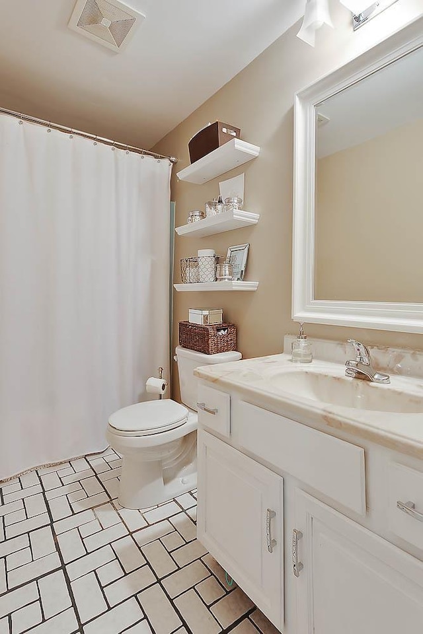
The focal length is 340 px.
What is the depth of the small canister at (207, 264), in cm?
186.5
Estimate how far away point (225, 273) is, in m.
1.773
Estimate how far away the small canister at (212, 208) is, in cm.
185.6
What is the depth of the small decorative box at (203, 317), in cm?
188.0
